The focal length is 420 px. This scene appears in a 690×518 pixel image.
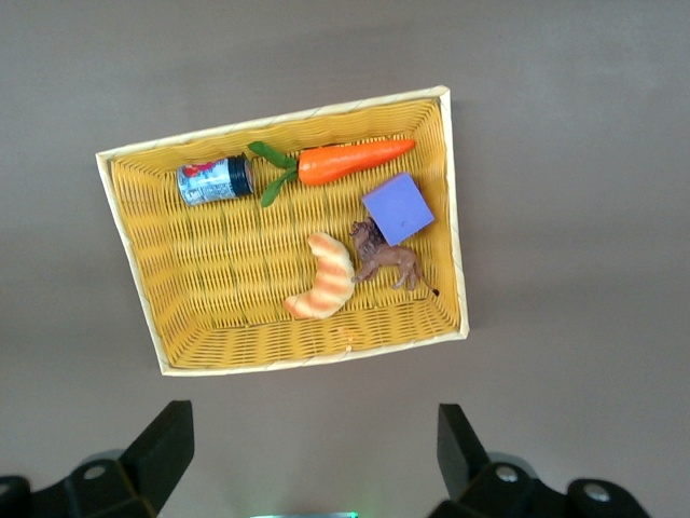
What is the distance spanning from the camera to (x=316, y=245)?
51.6 centimetres

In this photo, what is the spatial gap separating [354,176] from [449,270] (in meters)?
0.163

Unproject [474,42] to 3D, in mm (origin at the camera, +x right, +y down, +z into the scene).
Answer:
(148, -254, 482)

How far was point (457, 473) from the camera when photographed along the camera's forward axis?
0.398 feet

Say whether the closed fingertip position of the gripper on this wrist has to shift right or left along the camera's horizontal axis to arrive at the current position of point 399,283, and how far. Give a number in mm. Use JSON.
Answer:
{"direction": "right", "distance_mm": 76}

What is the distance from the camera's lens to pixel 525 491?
99 millimetres

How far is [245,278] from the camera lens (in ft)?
1.809

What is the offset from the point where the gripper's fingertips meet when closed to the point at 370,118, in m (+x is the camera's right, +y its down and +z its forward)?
(0.036, -0.218, 0.299)

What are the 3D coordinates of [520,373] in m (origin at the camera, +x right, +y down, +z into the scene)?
(0.240, 0.158, 0.578)

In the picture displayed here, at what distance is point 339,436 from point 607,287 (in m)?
0.424

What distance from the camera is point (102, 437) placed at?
614 millimetres

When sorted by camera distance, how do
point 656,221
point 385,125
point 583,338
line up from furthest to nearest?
1. point 583,338
2. point 656,221
3. point 385,125

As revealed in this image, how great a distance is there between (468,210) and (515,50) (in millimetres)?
193

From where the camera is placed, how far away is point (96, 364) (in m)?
0.586

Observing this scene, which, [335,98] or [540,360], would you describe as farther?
[540,360]

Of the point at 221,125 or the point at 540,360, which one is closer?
the point at 221,125

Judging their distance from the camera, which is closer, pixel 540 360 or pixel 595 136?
pixel 595 136

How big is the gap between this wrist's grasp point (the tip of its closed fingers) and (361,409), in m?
0.461

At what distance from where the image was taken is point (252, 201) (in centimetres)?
52.6

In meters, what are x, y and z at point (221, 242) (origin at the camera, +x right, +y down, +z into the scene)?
(-0.163, -0.024, 0.540)

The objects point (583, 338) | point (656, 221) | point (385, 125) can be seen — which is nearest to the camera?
point (385, 125)

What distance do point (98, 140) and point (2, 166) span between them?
130 mm

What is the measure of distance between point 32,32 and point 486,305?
25.44 inches

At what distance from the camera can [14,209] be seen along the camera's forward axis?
53.4 cm

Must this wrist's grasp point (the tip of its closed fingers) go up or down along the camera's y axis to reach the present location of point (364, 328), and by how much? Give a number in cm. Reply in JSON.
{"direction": "down", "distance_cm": 2.8}

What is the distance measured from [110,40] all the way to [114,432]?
53.2 cm

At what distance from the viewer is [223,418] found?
60.5 cm
